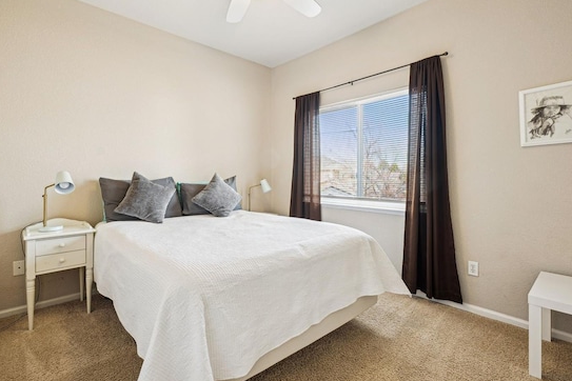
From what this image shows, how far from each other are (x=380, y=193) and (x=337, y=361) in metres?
1.81

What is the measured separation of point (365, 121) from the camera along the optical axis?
320cm

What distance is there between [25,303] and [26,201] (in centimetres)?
85

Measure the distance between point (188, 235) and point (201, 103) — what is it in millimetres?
2003

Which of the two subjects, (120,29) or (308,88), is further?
(308,88)

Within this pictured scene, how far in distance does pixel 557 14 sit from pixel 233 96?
3128mm

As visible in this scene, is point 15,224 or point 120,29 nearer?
point 15,224

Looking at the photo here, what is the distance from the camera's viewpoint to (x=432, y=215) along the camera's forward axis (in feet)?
8.20

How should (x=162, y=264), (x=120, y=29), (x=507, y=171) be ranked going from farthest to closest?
(x=120, y=29)
(x=507, y=171)
(x=162, y=264)

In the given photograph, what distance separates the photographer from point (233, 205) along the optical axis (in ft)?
10.0

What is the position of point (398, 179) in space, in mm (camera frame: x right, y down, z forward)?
(1145, -117, 2923)

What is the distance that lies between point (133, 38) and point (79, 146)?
1.25m

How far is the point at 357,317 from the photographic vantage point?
2.30 metres

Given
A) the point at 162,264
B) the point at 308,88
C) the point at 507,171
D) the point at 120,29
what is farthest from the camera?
the point at 308,88

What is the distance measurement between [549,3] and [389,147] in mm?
1520

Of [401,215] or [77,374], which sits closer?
[77,374]

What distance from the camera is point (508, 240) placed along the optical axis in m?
2.24

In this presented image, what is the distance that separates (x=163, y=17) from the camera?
9.08 feet

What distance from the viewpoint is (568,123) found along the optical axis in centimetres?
196

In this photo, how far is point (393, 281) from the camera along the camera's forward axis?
6.87 feet

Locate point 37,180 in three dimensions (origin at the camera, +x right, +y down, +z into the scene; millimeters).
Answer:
(-2105, -87, 2318)

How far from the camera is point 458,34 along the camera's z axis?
242 cm

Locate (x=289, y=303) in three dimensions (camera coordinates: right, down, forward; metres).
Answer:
(0.01, 0.59, 1.51)
